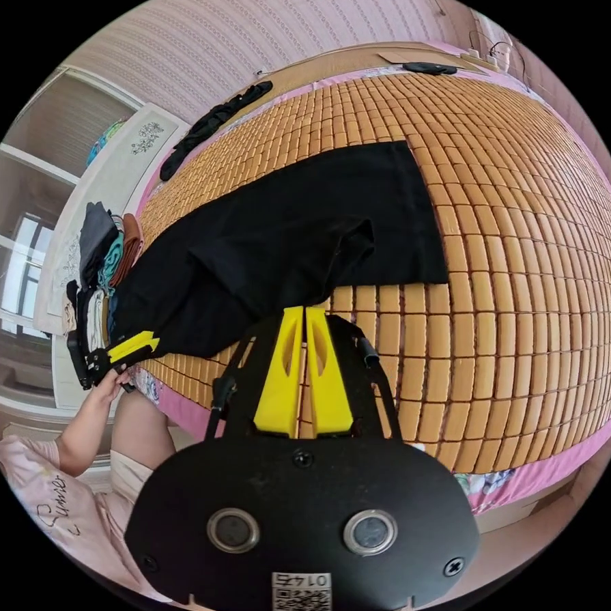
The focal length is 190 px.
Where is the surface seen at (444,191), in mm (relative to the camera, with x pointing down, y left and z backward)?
(-114, -139, -142)

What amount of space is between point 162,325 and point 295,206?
0.297 meters

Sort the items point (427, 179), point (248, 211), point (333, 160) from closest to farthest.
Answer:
point (427, 179)
point (333, 160)
point (248, 211)

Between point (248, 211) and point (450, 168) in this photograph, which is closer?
point (450, 168)

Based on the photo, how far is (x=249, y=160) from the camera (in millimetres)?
309

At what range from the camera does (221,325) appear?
8.73 inches

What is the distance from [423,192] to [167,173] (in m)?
0.982

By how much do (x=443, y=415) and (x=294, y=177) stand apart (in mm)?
309

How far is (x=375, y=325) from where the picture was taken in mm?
151

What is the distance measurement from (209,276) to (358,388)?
253 millimetres

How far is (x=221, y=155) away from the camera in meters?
0.389

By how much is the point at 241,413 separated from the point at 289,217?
21.0 centimetres

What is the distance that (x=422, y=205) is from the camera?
0.487ft

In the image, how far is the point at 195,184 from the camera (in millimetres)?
412

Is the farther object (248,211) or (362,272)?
(248,211)

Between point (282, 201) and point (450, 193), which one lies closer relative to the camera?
point (450, 193)

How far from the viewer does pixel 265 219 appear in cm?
23.1

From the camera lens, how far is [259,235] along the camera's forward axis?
8.68 inches

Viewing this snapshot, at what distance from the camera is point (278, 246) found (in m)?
0.206

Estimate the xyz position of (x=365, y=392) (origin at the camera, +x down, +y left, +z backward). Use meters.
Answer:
(0.033, -0.023, -0.067)

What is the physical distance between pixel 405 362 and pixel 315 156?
0.275 meters

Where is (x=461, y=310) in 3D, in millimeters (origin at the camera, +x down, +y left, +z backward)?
(4, -123, -121)

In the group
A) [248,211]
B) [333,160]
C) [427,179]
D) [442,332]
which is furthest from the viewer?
[248,211]
